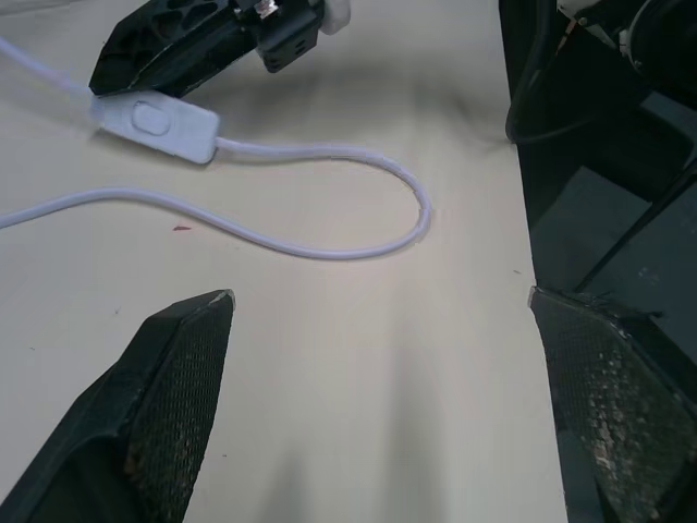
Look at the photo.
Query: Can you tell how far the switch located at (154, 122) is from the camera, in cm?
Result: It's about 20.0 cm away.
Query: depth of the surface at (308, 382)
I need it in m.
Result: Close to 0.152 m.
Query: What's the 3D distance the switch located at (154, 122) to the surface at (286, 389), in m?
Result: roughly 0.140 m
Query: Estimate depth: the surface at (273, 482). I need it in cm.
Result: Somewhere near 12.9 cm.
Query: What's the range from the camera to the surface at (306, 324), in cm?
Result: I'd say 16.7 cm.
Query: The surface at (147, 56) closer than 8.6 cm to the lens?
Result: No
